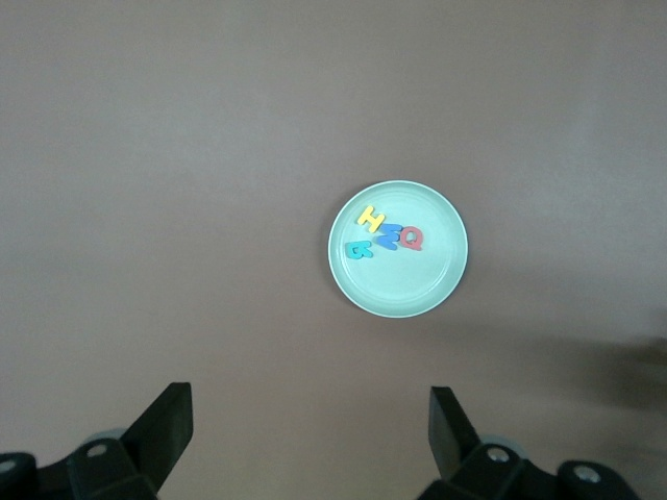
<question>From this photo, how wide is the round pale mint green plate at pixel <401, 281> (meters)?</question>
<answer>0.199</answer>
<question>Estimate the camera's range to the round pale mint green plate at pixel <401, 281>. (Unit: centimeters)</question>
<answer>60.6</answer>
